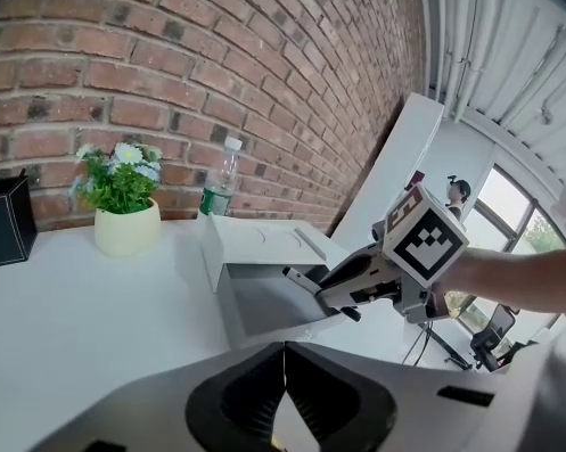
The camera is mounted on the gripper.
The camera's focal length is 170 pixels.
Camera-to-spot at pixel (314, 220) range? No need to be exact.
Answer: 1099 millimetres.
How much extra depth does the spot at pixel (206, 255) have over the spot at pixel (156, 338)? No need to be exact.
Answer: 161 millimetres.
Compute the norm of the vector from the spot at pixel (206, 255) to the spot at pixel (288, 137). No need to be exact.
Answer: 473 millimetres.
